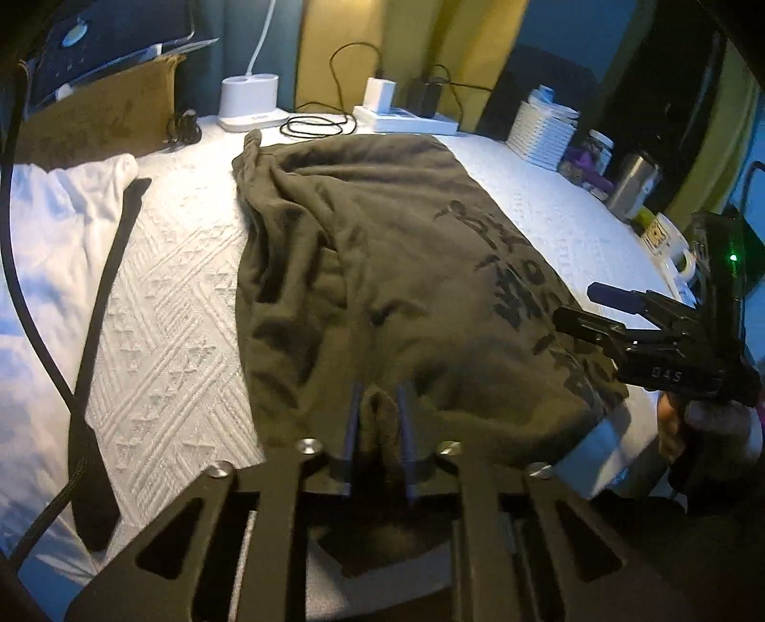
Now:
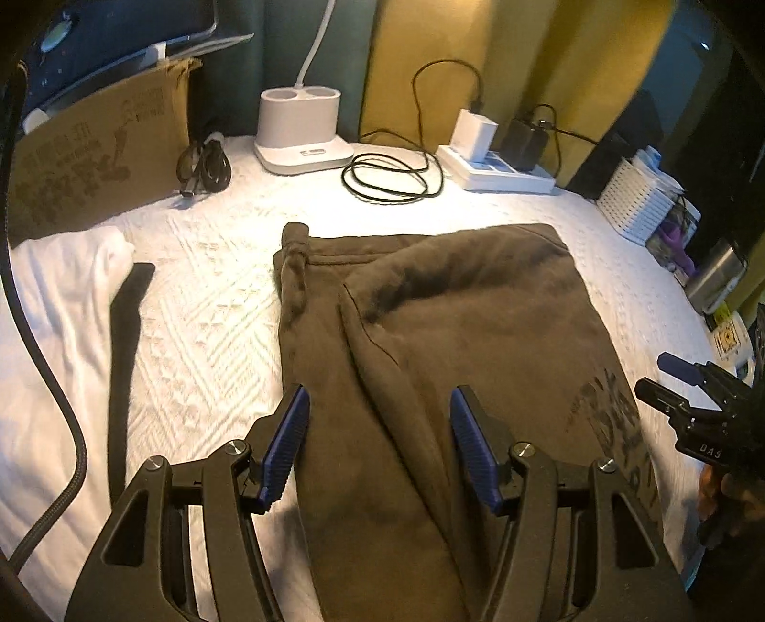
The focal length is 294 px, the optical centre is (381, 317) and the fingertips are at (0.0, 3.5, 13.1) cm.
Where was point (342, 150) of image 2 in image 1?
[281, 115]
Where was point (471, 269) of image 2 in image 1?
[359, 152]
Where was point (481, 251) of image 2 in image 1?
[366, 143]
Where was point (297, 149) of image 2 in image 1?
[249, 116]
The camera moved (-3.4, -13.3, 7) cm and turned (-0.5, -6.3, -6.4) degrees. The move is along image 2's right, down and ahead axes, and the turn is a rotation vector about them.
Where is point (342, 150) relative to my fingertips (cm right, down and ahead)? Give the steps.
Match in image 1: (281, 115)
Lens distortion: too large to triangulate
Estimated depth ≈ 27.8 cm
Right of the camera ≈ -4.2 cm
Down from the camera ≈ -17.8 cm
From the fingertips = (right, down, depth) − fingertips = (-4.2, -17.8, 27.8) − (0.0, 3.5, 13.1) = (-4.2, -21.3, 14.7) cm
If I closed now, would that point be between the fingertips? no
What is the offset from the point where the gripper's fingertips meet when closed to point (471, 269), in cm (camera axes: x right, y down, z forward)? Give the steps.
Match in image 1: (359, 152)
Lens distortion: too large to triangulate
Estimated depth ≈ 18.0 cm
Right of the camera ≈ 5.8 cm
Down from the camera ≈ -3.1 cm
From the fingertips = (right, down, depth) − fingertips = (5.8, -3.1, 18.0) − (0.0, 3.5, 13.1) = (5.8, -6.6, 4.9) cm
If I closed now, would that point be between the fingertips? no
